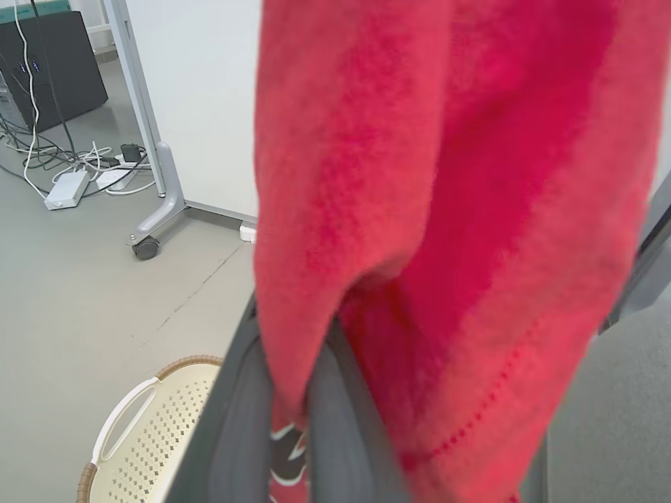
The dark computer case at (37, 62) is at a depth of 130.7cm.
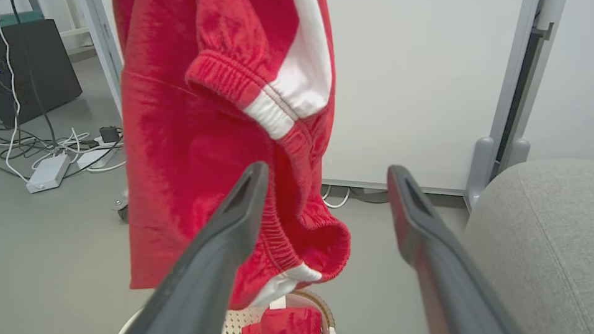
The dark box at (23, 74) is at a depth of 160.8cm.
